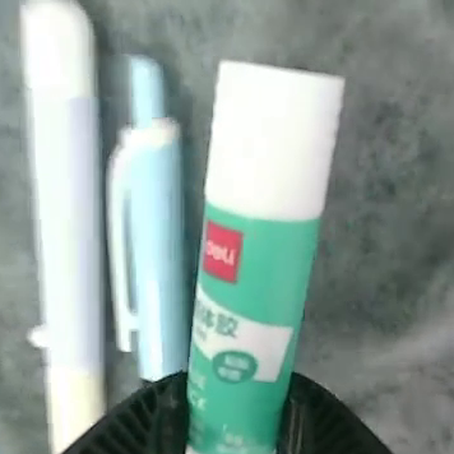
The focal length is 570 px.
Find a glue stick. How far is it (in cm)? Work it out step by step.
Pixel: (254, 277)
Opposite edges: (196, 283), (305, 295)
Apparent span = sqrt((305 - 196)^2 + (295 - 283)^2) = 110 px
Physical span: about 2.1 cm
Depth = focal length * physical span / apparent span = 570 * 2.1 / 110 = 10.9 cm
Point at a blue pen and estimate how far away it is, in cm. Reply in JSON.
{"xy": [153, 263], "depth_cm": 12.7}
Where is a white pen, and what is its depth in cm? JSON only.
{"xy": [64, 212], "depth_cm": 12.1}
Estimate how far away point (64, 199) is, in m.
0.120
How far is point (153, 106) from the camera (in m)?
0.118
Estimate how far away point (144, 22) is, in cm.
11.4
